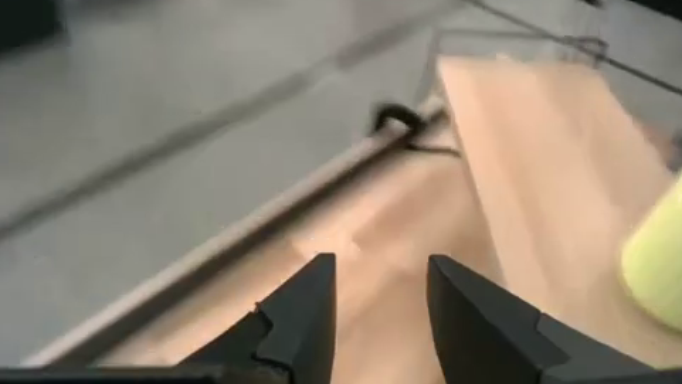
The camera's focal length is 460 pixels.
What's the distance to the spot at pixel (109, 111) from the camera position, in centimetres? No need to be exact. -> ~205 centimetres
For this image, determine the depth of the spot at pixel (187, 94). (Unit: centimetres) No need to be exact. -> ~219 centimetres
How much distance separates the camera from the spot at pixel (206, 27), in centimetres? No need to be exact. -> ~266 centimetres
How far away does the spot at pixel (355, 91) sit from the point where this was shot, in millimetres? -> ~2328 millimetres
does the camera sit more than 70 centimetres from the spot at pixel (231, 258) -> no
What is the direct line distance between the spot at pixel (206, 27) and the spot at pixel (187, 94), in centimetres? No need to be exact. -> ~68 centimetres
